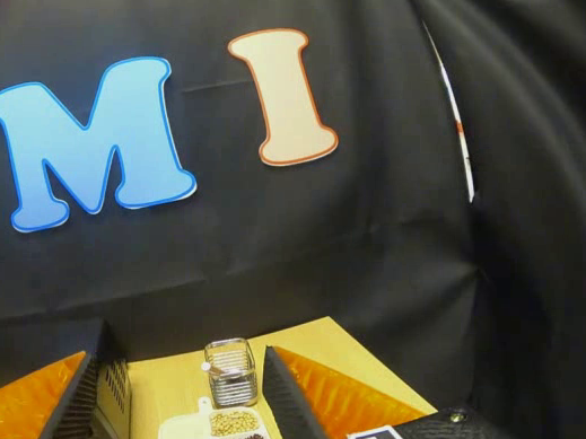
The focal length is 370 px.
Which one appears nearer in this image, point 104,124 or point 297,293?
point 104,124

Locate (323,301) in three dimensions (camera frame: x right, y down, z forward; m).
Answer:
(0.079, 0.212, 0.834)

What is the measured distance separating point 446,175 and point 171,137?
0.70 metres

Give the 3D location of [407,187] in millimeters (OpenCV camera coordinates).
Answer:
(283, -81, 864)

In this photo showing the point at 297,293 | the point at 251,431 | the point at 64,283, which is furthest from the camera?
the point at 297,293

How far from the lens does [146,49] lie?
580 mm

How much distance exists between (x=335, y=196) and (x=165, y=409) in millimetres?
575

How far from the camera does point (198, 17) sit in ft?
2.00

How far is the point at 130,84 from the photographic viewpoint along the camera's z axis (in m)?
0.57

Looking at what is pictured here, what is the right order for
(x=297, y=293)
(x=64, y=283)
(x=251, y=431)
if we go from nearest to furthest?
1. (x=251, y=431)
2. (x=64, y=283)
3. (x=297, y=293)

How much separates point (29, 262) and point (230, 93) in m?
0.54

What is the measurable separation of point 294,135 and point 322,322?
0.47m

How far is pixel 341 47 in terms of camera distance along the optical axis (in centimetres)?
74.7

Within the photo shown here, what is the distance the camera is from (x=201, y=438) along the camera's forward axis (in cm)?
44.3

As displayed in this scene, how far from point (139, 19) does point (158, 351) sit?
0.77m

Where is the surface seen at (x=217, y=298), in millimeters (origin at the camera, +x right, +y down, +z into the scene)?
(-146, 182, 716)

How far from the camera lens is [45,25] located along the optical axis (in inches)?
19.00

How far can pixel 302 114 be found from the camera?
728 mm

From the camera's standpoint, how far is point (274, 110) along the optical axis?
70.2 centimetres

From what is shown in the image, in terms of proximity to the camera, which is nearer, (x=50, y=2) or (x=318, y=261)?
(x=50, y=2)

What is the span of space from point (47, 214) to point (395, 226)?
757 millimetres

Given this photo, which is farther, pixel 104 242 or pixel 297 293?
pixel 297 293

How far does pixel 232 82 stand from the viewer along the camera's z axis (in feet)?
2.16
